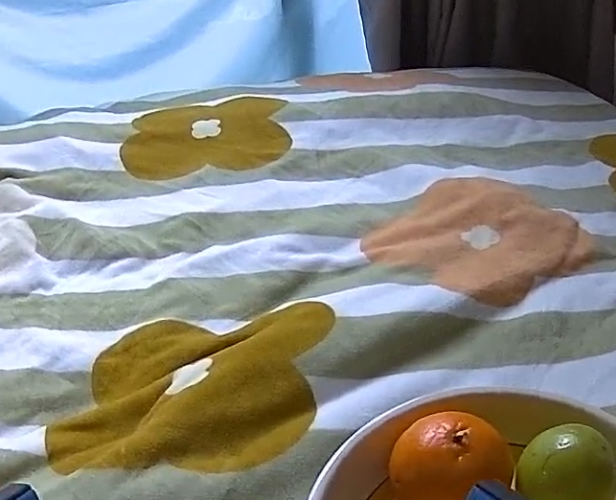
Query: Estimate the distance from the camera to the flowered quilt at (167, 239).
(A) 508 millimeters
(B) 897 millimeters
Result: B
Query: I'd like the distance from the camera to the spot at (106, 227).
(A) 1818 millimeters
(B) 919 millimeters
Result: B
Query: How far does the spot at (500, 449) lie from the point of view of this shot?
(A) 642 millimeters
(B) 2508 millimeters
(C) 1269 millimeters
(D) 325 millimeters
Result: D
